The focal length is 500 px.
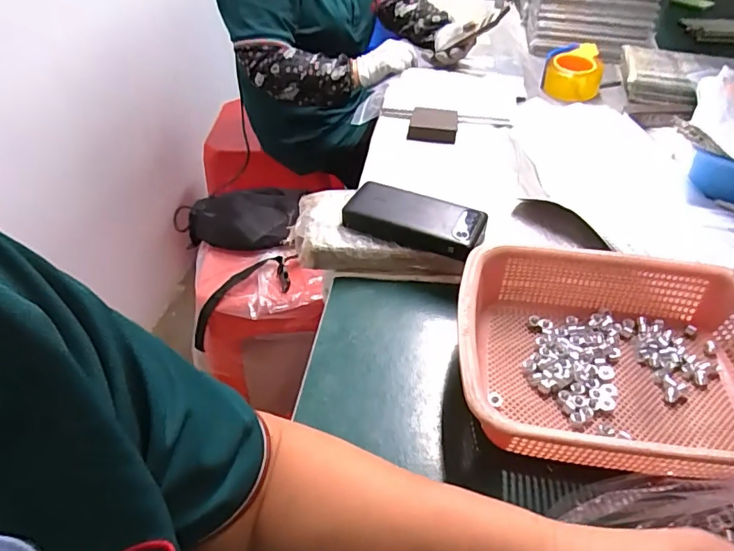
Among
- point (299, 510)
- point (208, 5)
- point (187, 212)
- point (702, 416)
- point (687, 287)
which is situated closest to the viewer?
point (299, 510)

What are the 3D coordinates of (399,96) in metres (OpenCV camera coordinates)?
(0.058, -0.314, 0.875)

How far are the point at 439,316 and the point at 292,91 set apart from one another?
1.994ft

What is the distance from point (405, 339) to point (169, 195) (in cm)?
116.1

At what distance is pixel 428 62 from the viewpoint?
969 mm

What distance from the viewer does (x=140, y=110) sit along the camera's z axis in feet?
4.054

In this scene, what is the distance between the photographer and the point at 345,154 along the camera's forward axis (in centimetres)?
114.5

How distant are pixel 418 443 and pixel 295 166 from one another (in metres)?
0.910

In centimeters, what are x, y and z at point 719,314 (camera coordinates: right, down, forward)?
(35.4, 4.0, 47.3)

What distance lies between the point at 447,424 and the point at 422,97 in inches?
24.01

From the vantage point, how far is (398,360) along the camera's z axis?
48.8cm

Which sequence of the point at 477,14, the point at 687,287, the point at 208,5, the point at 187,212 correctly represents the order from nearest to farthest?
1. the point at 687,287
2. the point at 208,5
3. the point at 187,212
4. the point at 477,14

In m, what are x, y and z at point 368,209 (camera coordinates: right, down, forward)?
(0.002, -0.074, 0.560)

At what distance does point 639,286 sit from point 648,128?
1.497 feet

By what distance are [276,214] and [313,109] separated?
0.250 m

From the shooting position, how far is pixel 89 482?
0.194m

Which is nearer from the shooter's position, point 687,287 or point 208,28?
point 687,287

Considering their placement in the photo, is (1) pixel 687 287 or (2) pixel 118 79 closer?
(1) pixel 687 287

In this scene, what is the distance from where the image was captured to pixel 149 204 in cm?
144.3

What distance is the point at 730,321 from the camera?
46.5 cm

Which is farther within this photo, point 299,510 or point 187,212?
point 187,212

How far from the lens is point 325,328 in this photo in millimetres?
513

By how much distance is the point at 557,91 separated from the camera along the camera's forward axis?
91.2 cm
